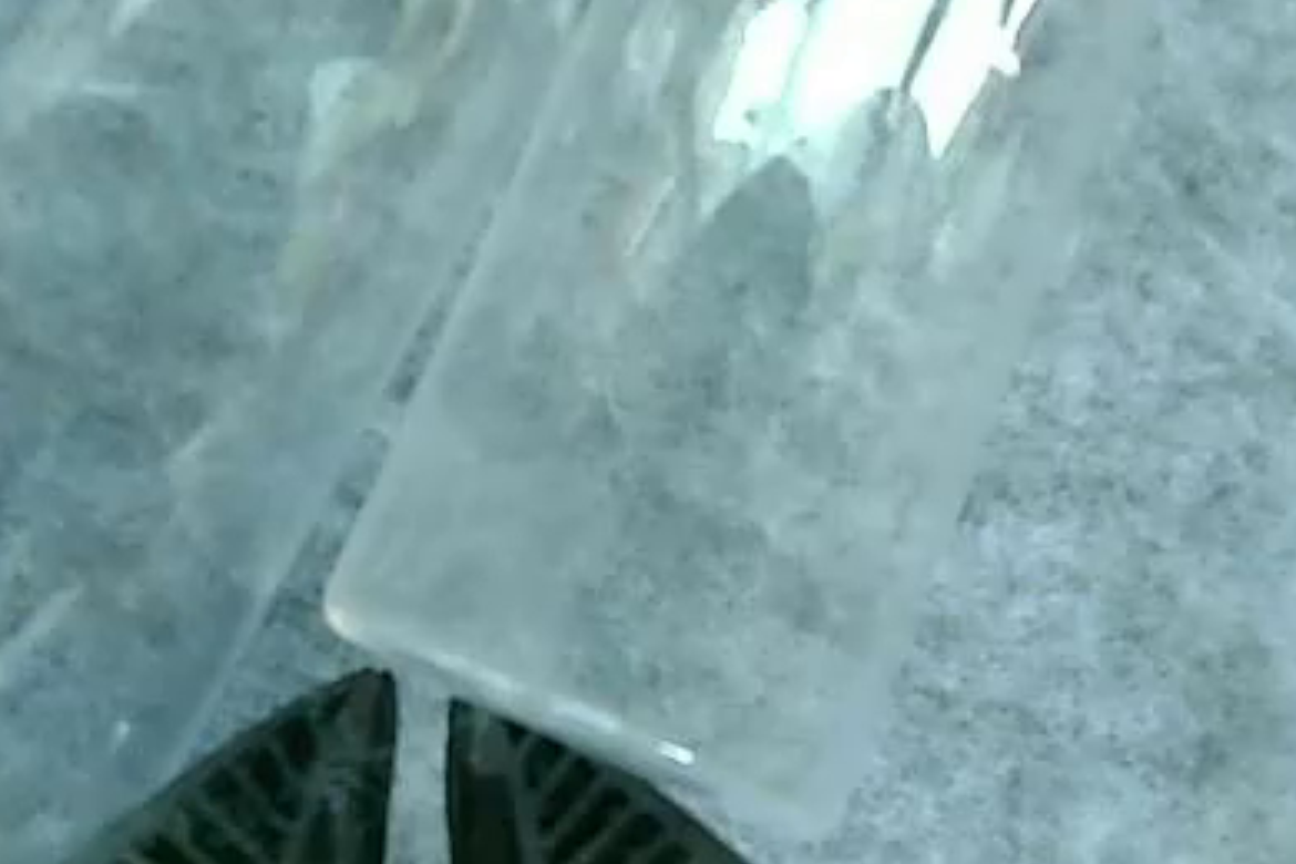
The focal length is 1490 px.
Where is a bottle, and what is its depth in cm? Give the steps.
Location: (656, 526)
Edges: (563, 74), (1049, 282)
Size in pixels = sqrt((1049 - 563)**2 + (282 - 74)**2) = 529 px
Physical size ~ 5.1 cm
Depth = focal length * physical size / size in pixels = 1490 * 5.1 / 529 = 14.4 cm
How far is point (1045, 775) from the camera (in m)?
0.141
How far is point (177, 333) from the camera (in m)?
0.129
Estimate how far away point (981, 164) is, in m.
0.143
